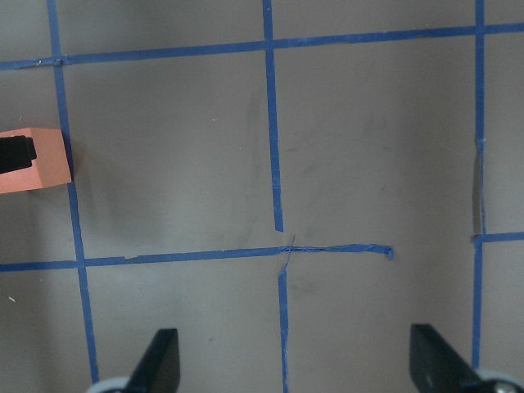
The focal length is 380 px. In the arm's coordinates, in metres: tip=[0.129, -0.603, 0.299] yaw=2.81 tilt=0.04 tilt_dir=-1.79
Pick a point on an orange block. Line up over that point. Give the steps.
Orange block: at (50, 169)
Going straight down, the gripper lands at: (277, 231)
Offset right in the picture ≈ -0.247 m
Offset up in the picture ≈ 0.079 m
Picture right, in the arm's axes = (cos(yaw), sin(yaw)) = (cos(2.81), sin(2.81)) = (-0.946, 0.326)
Picture up, in the arm's axes = (-sin(yaw), cos(yaw)) = (-0.326, -0.946)
Move = offset right × picture right + offset up × picture up = -0.247 × (-0.946, 0.326) + 0.079 × (-0.326, -0.946) = (0.208, -0.155) m
New position = tip + move = (0.129, -0.603) + (0.208, -0.155) = (0.337, -0.758) m
Length of the move = √(0.208² + (-0.155)²) = 0.259 m
Lined up already (within 0.02 m)? 0.259 ≥ 0.02, so no
